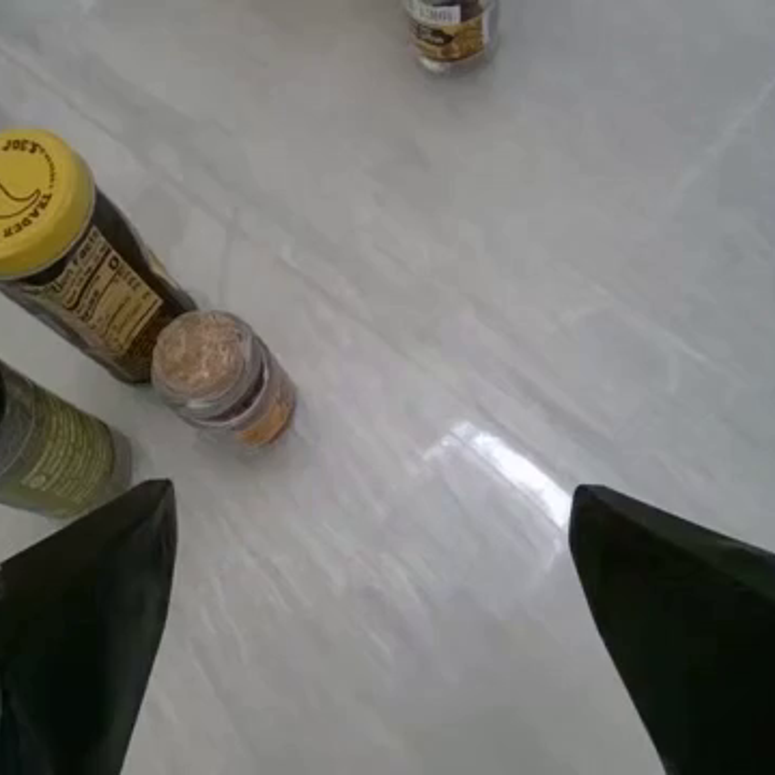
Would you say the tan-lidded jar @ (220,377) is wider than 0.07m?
No

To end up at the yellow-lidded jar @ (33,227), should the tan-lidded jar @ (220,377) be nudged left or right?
Left

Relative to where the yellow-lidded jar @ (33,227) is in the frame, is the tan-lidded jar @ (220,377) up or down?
Down

